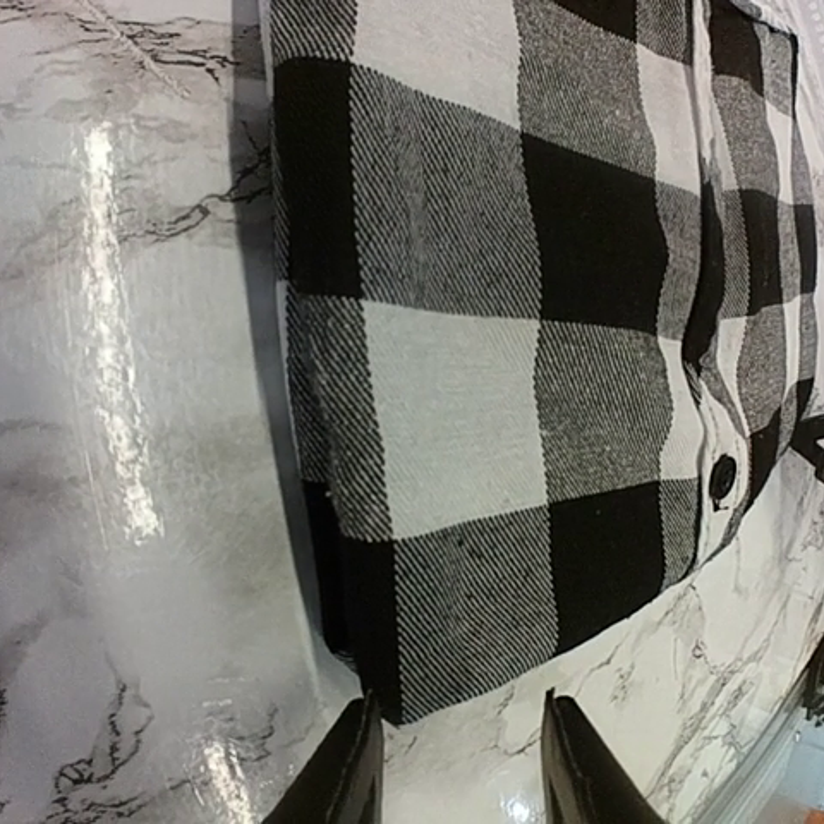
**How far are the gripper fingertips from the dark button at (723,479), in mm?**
~102 mm

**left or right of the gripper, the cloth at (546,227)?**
right

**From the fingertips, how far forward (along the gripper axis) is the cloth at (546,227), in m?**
~0.053 m

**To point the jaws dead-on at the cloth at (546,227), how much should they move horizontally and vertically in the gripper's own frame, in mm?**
16 mm right, 77 mm up

